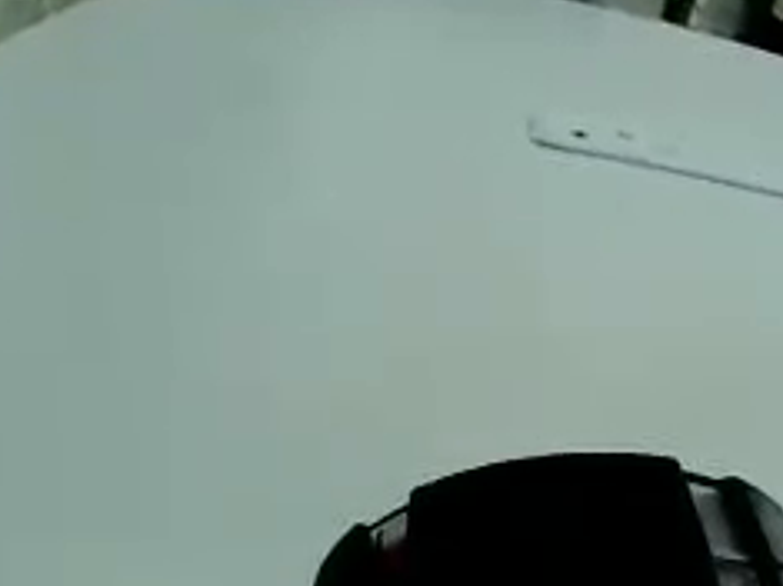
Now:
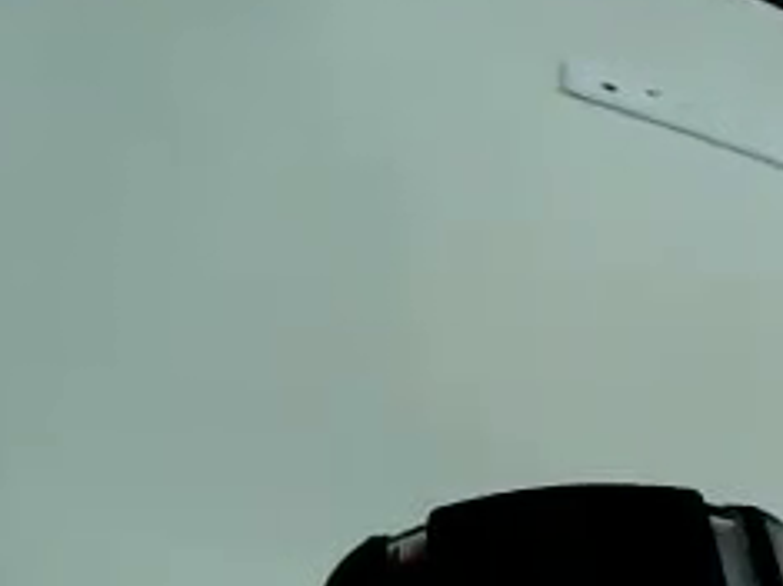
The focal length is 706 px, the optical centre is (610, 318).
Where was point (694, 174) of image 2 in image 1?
[676, 209]
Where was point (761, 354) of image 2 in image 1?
[758, 372]
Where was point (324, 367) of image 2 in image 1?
[314, 421]
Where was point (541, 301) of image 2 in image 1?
[528, 341]
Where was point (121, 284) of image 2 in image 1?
[113, 357]
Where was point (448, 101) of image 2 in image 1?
[424, 164]
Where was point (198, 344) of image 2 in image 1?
[189, 407]
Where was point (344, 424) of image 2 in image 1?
[336, 472]
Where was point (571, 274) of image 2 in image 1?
[557, 314]
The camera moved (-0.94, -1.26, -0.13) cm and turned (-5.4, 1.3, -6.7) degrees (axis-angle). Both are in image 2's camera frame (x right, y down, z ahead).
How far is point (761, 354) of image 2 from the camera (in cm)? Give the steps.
In image 1: (758, 372)
Lens distortion: small
Without the rotation = (758, 372) rotated by (5.4, -1.3, 6.7) degrees = (737, 321)
Parallax in y = 321 − 354 = -33 px
Pixels from centre = 321 − 318 = 3 px
Depth = (focal length × move down − pixels from centre × move ahead) / parallax = (706 × (-1.26) − 3 × (-0.13)) / (-33) = (-889.56 − (-0.39)) / (-33) = -889.17 / (-33) = 26.9 cm
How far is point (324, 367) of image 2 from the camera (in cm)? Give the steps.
In image 1: (314, 421)
Lens distortion: too large to triangulate
Depth ≈ 18.8 cm
